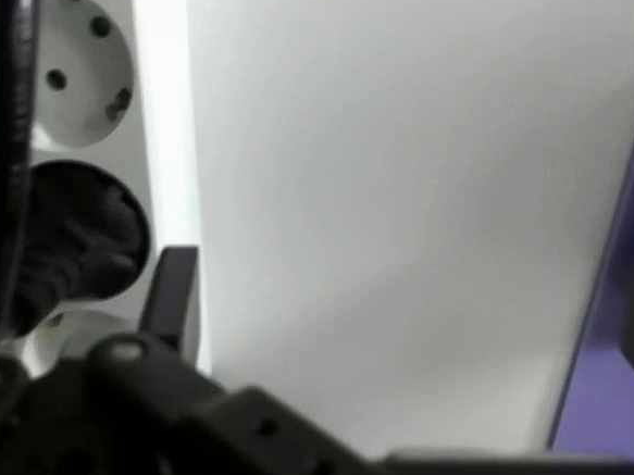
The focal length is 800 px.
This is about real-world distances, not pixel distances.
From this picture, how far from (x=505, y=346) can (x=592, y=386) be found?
0.030 meters

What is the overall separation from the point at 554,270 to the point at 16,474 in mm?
172

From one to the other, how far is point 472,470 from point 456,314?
0.152 m

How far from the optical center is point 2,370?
0.354 ft

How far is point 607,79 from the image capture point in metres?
0.214

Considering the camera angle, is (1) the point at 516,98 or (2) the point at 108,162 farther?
(1) the point at 516,98

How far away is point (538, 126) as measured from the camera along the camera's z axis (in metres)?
0.221

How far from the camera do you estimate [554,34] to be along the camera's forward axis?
210 mm

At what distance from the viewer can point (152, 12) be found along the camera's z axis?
7.31 inches

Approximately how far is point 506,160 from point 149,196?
0.328 feet

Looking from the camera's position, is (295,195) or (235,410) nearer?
(235,410)

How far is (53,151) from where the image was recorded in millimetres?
191

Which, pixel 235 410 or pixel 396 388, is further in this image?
pixel 396 388

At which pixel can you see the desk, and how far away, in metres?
(395,120), 0.223 metres

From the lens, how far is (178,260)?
14.6cm

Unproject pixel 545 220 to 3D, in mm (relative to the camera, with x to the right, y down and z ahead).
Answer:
(65, -5, 233)

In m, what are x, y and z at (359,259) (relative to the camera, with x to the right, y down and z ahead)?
(0.012, 0.006, 0.243)

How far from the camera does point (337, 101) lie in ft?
0.729

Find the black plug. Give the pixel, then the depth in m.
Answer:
[97, 230], 0.193 m
